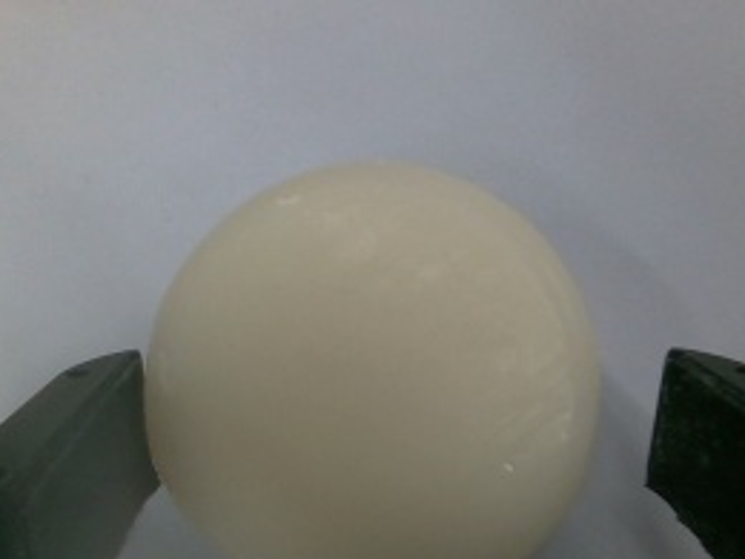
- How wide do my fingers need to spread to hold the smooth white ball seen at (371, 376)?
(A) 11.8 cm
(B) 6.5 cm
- (B)
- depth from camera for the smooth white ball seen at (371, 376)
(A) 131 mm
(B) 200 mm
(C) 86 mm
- (C)
